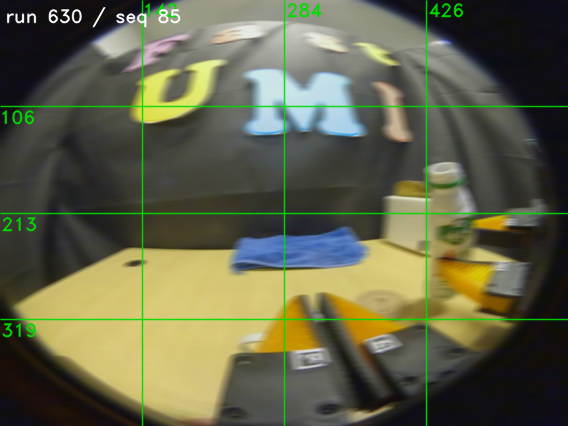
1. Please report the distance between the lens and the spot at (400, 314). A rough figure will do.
Approx. 202 mm
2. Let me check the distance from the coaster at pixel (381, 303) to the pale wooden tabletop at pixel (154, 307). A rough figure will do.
Approx. 383 mm
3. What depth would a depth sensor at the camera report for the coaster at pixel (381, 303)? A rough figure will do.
Approx. 242 mm
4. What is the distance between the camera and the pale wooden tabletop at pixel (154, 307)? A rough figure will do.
Approx. 225 mm
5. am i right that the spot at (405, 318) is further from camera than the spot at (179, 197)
Nope
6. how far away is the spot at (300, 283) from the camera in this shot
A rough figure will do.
Approx. 358 mm
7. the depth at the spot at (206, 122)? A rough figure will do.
Approx. 516 mm
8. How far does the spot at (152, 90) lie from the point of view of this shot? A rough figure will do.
Approx. 443 mm
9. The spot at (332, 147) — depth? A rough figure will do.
Approx. 573 mm
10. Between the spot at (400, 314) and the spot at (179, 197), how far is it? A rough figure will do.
Approx. 648 mm
